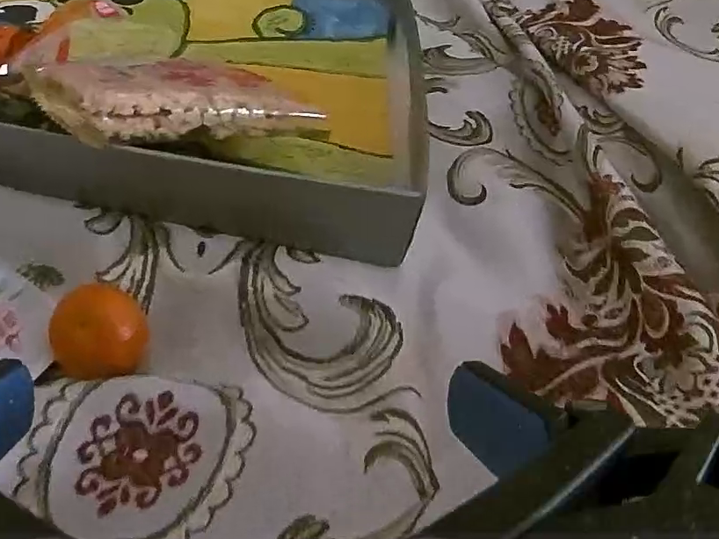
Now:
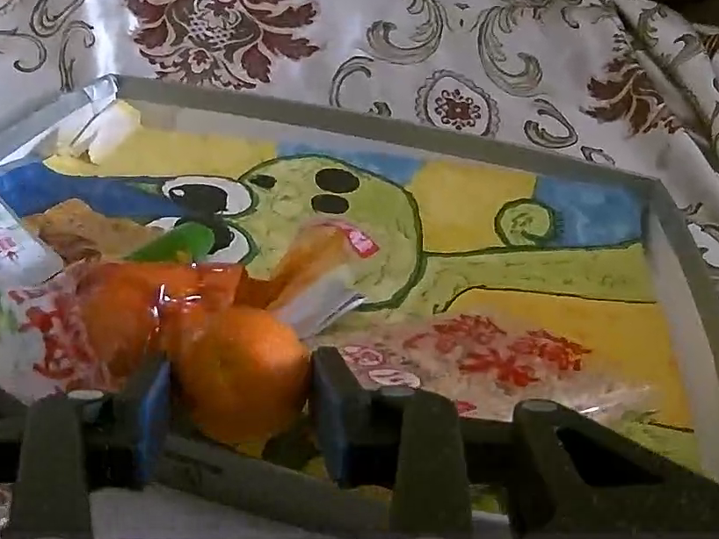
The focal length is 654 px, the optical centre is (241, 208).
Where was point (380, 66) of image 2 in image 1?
out of view
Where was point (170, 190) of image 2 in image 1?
out of view
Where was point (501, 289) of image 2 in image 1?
[244, 63]
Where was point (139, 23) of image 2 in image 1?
out of view
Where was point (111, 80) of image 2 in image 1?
out of view
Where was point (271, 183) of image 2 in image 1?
[73, 1]
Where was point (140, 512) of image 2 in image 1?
out of view
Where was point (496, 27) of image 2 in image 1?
out of view
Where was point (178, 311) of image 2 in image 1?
out of view
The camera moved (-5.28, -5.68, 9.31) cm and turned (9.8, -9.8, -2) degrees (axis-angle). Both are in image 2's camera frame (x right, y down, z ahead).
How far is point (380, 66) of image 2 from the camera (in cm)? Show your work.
Same point in image 1: out of view, so can't triangulate
Estimated depth ≈ 48.8 cm
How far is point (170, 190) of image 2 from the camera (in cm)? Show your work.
Same point in image 1: out of view, so can't triangulate
Estimated depth ≈ 35.6 cm
